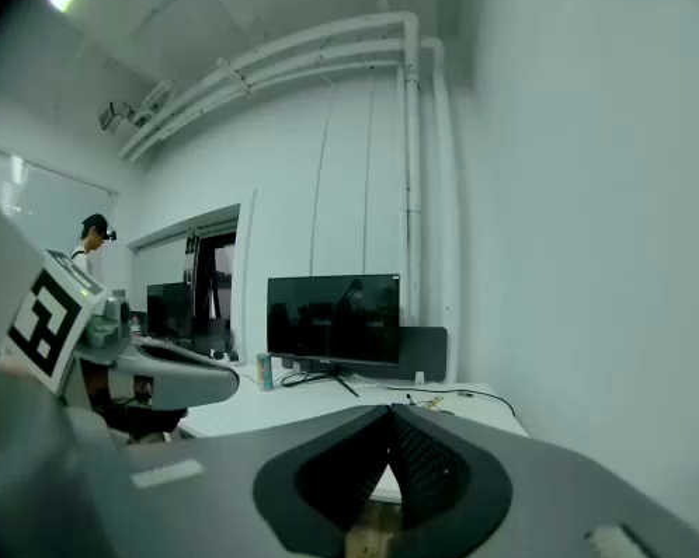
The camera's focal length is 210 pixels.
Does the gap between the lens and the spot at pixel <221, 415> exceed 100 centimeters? No
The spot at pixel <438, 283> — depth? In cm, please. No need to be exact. 94 centimeters
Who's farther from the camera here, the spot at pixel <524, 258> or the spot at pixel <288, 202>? The spot at pixel <288, 202>
